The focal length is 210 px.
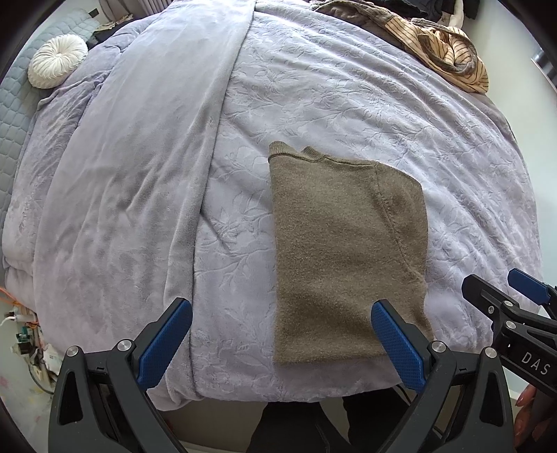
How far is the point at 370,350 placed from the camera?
0.218m

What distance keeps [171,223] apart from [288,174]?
0.606ft

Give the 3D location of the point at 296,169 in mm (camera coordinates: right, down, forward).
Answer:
(22, -90, 275)

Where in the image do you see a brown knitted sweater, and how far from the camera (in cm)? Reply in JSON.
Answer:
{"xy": [348, 251], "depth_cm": 24.7}

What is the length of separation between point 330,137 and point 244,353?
13.88 inches

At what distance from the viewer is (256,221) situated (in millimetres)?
297

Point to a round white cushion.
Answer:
(57, 61)

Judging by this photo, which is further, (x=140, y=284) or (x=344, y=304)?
(x=140, y=284)

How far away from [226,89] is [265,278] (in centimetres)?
37.2

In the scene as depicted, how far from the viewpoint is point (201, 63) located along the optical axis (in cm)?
36.5

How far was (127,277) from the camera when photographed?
0.891 ft

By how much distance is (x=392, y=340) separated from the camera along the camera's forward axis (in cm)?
8.2

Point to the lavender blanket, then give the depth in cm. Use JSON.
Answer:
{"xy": [348, 87], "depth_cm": 34.6}

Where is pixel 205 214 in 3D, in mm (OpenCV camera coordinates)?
(-111, -34, 307)

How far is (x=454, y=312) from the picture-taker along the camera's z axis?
24.2 centimetres

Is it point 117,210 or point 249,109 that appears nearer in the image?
point 117,210

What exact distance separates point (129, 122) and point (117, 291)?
34.5 centimetres

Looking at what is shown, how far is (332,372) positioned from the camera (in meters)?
0.238

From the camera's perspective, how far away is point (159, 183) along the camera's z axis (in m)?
0.307
